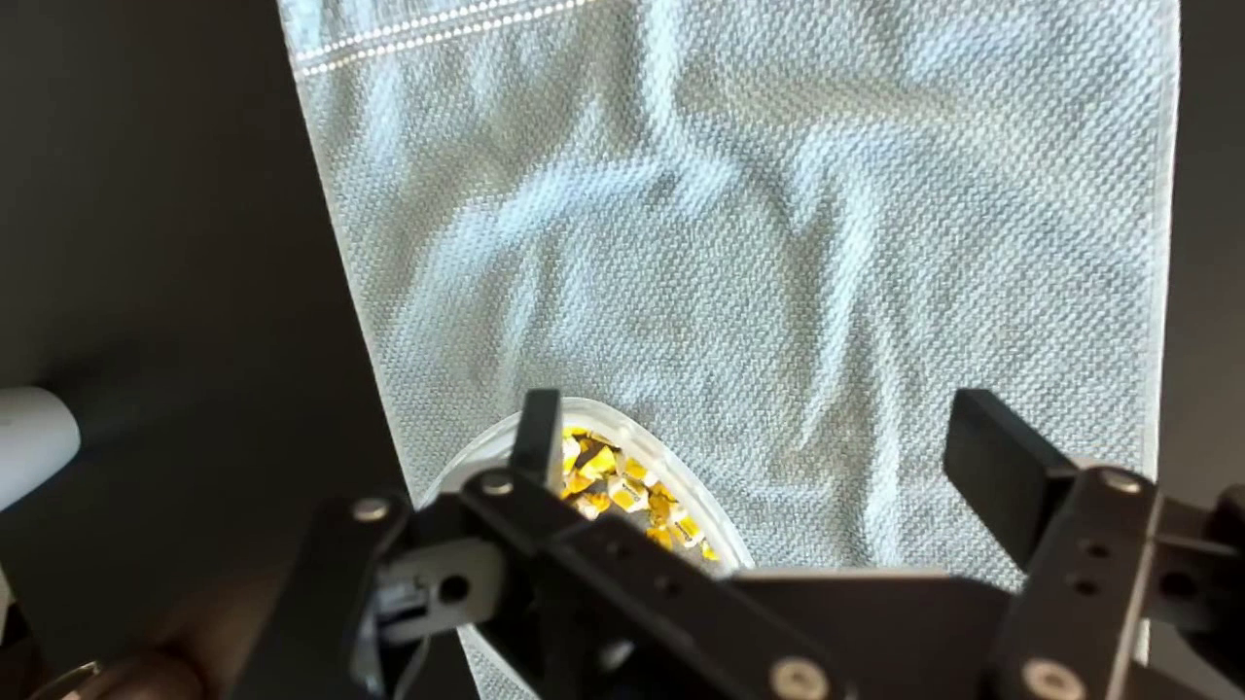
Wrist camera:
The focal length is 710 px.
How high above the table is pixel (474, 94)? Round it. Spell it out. Zero centimetres.
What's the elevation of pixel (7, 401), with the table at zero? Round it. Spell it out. Three centimetres.
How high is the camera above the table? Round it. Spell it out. Thirty-six centimetres.
